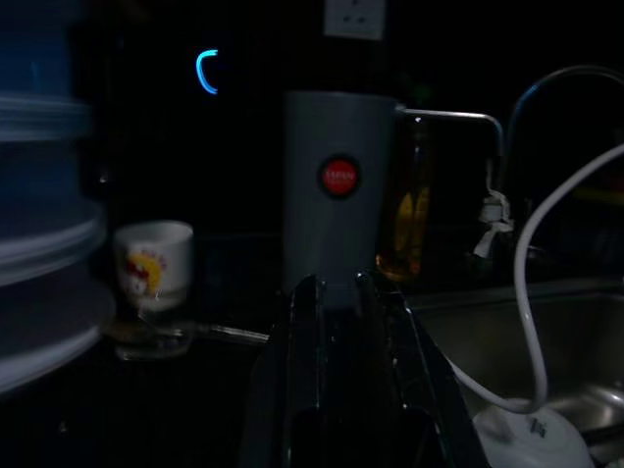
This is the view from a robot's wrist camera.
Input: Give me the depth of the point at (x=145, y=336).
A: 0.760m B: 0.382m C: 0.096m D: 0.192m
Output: B
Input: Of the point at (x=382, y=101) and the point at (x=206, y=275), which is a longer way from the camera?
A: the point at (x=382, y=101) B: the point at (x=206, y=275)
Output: B
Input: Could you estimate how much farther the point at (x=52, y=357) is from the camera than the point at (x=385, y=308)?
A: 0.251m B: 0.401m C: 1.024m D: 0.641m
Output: A
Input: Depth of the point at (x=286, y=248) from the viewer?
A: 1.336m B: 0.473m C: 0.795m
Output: B
